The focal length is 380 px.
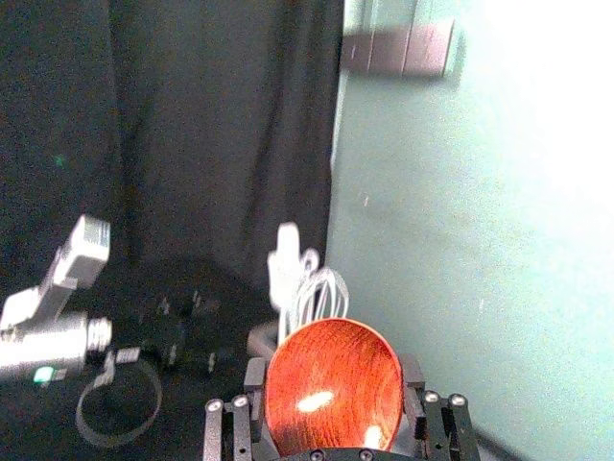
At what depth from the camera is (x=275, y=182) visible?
953 millimetres

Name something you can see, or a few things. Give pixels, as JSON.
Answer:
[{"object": "bowl", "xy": [333, 379]}]

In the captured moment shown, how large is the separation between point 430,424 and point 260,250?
2.930ft

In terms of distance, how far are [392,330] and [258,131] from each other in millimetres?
582

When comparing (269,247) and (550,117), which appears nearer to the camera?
(550,117)

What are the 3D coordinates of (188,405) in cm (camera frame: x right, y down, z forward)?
(-14.9, 22.1, 47.6)

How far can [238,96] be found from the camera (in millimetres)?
834

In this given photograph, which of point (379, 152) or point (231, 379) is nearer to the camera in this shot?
point (231, 379)

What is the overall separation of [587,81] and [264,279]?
2.646 feet

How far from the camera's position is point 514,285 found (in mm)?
720

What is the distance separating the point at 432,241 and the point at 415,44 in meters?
0.407

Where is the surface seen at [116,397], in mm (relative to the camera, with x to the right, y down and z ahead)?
(-237, 207, 469)

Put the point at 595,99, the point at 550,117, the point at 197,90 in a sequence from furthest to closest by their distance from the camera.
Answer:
the point at 197,90
the point at 550,117
the point at 595,99

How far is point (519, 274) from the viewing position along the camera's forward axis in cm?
71.2

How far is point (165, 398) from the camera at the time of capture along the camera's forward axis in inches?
19.03

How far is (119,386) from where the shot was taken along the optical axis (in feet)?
1.594

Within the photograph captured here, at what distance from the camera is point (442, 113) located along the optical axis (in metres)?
0.769

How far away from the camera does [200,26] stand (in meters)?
0.742
